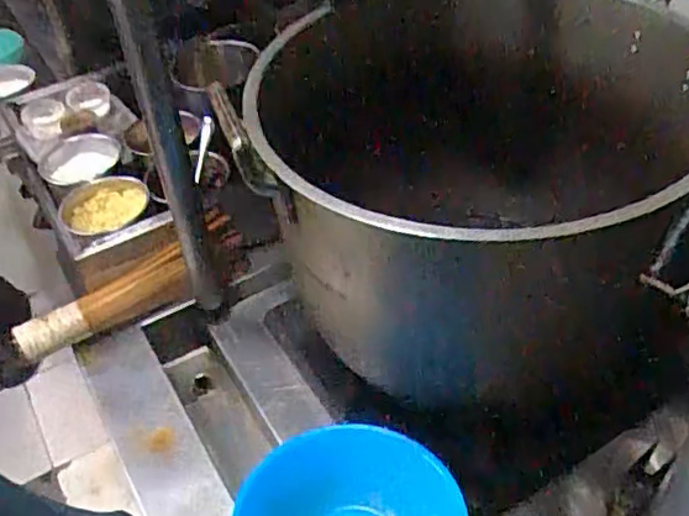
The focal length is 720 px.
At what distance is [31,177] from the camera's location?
3.662 feet

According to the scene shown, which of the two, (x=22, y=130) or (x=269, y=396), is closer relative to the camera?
(x=269, y=396)

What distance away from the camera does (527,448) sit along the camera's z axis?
0.81 metres

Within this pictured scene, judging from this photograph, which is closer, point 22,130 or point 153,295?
point 153,295

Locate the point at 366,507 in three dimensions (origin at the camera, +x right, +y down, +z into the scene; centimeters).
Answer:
(2.2, 25.1, 71.9)

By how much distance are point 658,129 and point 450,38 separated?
0.26 meters

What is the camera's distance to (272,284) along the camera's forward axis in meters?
0.91

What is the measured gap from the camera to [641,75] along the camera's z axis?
780 mm

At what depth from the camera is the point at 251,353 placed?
0.89 m

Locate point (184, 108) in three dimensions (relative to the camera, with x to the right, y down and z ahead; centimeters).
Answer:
(-20.4, -19.2, 91.5)

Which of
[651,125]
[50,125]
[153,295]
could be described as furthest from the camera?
[50,125]

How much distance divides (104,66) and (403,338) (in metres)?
0.62

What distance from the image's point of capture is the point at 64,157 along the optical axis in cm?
100.5

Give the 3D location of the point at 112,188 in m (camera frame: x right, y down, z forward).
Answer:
(-0.302, -0.091, 0.935)

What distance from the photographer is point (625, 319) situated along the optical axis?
2.372 ft

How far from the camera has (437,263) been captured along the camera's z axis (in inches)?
30.31

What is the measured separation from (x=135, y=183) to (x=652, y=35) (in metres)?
0.64

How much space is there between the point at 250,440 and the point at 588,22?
24.18 inches

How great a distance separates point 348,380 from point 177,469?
0.21 metres

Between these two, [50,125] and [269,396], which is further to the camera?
[50,125]

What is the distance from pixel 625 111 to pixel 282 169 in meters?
0.44

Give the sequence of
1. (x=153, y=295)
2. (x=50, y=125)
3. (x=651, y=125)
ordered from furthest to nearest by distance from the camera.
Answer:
1. (x=50, y=125)
2. (x=153, y=295)
3. (x=651, y=125)

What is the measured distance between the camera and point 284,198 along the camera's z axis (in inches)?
24.03
